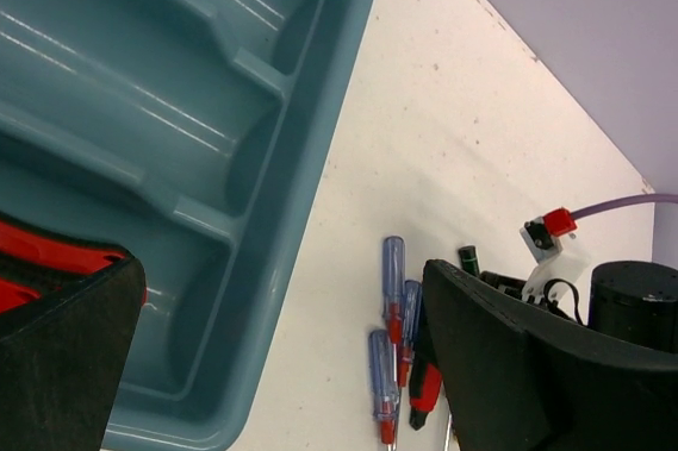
Tell me whether the teal tray at column 131, row 86 needs to go down or up in the image to reach the screwdriver at column 380, row 346.
down
Does pushing the gripper 30 cm ahead make its fingertips undershoot the teal tray at column 131, row 86? Answer yes or no.
no
Moving the screwdriver at column 380, row 346 horizontally to reach the teal tray at column 131, row 86: right or left?
left
Looking at this image, if the gripper moves 20 cm forward, will the fingertips stop short of the screwdriver at column 380, row 346? Answer yes or no.
no
